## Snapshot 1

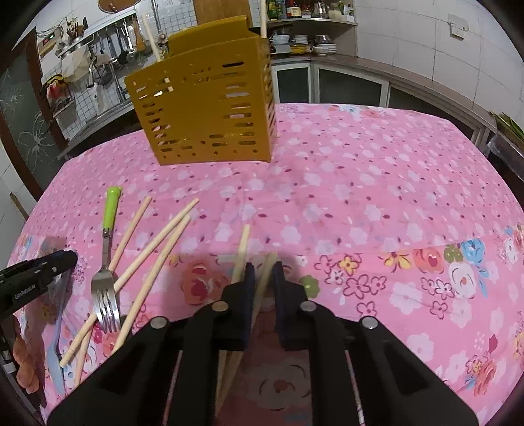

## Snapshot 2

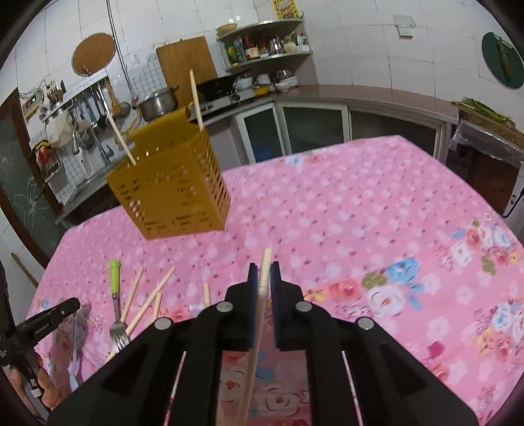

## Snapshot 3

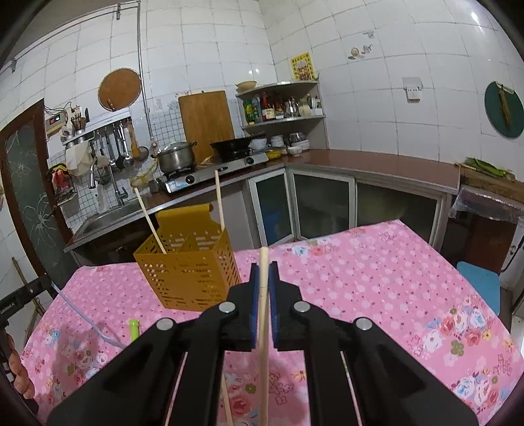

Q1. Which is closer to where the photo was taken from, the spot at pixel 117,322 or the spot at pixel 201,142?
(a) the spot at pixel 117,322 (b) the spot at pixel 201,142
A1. a

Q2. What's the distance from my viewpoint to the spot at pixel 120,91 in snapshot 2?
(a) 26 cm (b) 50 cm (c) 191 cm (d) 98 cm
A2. d

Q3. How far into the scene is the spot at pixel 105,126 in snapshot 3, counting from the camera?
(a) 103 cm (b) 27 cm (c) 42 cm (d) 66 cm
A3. a

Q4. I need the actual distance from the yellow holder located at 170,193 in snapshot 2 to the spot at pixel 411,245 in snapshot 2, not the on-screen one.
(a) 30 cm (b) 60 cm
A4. a

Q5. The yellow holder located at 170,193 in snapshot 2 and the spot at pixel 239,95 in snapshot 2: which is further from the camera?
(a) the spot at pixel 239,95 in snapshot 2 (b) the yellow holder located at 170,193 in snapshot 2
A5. a

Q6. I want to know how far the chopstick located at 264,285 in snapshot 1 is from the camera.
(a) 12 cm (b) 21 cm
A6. a

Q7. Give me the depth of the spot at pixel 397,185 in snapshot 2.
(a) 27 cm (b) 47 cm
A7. a

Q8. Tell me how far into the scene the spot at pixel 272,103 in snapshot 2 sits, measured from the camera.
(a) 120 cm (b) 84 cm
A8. a

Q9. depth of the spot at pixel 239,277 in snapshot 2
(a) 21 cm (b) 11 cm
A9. a

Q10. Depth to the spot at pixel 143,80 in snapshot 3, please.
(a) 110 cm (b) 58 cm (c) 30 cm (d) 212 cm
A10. a

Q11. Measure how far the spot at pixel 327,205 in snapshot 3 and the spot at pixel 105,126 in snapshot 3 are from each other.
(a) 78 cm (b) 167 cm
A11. b

